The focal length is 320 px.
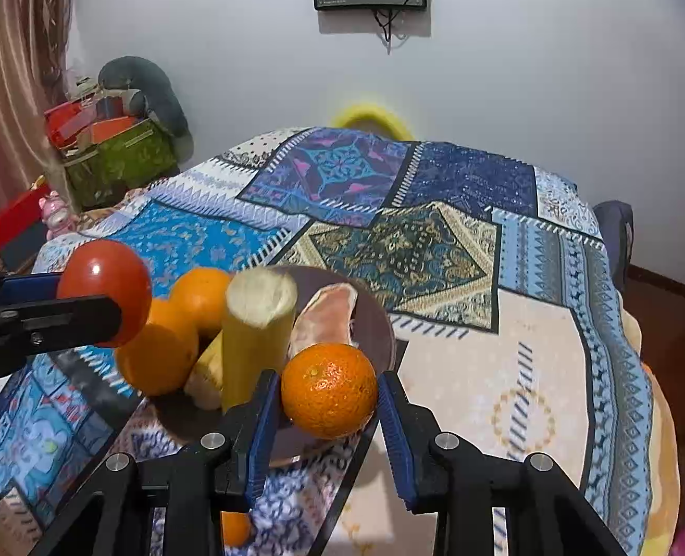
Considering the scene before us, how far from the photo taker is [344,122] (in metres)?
1.170

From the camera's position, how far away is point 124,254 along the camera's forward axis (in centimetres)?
11.2

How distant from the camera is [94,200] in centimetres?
117.3

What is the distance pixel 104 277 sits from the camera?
103 mm

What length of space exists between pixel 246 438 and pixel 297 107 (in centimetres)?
134.8

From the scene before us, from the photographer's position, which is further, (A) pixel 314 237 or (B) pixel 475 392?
(A) pixel 314 237

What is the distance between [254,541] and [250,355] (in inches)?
4.59

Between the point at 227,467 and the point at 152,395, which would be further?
the point at 152,395

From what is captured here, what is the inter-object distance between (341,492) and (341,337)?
0.107m

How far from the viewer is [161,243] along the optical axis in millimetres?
351

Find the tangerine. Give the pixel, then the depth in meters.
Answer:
[328, 390], 0.104 meters

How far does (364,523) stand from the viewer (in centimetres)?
14.6

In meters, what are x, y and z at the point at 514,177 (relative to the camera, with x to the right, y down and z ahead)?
(0.258, -0.154, 0.420)

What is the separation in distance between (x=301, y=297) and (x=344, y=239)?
0.119 meters

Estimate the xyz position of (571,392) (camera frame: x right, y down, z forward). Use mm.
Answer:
(184, 86, 196)

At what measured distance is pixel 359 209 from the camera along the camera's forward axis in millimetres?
424

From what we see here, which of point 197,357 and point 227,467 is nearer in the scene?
point 227,467

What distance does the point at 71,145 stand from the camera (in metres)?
0.998
